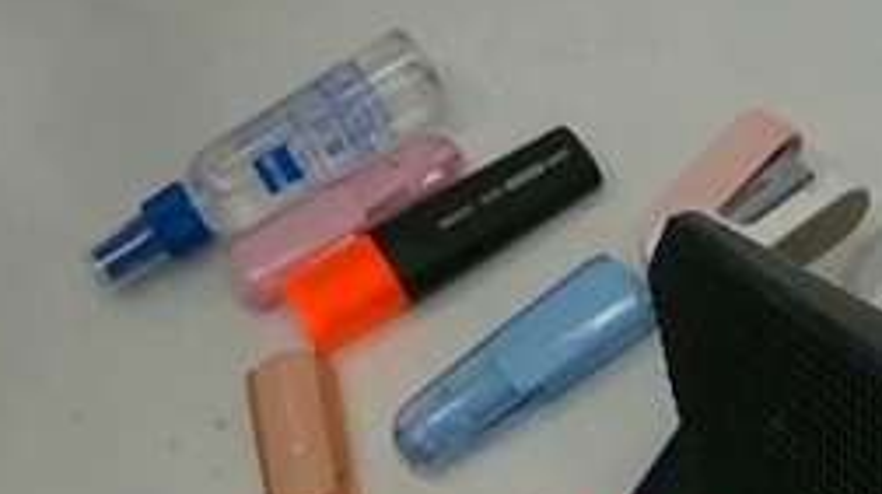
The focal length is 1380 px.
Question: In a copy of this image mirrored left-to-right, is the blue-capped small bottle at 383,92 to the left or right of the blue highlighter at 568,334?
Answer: right

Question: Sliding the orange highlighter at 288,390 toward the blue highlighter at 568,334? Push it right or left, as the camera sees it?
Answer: right

